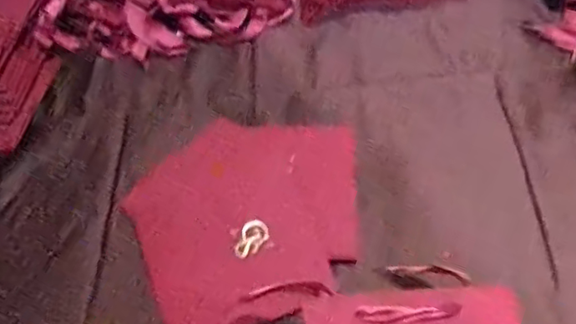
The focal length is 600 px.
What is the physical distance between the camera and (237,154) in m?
0.562

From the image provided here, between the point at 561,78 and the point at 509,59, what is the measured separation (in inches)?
2.17

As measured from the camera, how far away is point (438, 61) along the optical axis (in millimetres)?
631

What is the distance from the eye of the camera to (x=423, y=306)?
38.7 centimetres

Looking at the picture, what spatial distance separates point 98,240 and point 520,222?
1.218 feet

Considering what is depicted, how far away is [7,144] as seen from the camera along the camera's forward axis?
0.612 meters

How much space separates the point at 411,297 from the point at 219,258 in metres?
0.167

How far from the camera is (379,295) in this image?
0.396 m

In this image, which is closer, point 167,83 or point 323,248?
point 323,248

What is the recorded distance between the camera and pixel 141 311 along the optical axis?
0.472m

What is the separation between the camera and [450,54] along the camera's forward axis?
0.636 meters

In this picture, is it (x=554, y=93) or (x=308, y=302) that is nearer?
(x=308, y=302)

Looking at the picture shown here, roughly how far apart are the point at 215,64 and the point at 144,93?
84 mm

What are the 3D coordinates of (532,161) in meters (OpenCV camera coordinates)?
(0.221, 0.000, 0.540)

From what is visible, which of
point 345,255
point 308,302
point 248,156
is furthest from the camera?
point 248,156

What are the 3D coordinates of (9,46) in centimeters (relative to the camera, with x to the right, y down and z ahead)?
(-30.4, -12.6, 66.9)

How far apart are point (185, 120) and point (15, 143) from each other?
17.5 cm

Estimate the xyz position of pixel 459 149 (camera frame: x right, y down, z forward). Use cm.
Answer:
(16.0, -1.1, 55.7)

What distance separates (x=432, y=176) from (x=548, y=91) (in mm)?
164

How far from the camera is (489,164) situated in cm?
54.5

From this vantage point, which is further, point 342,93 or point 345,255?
point 342,93

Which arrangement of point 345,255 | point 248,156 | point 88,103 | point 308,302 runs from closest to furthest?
point 308,302 < point 345,255 < point 248,156 < point 88,103

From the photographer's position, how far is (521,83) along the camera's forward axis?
23.90 inches
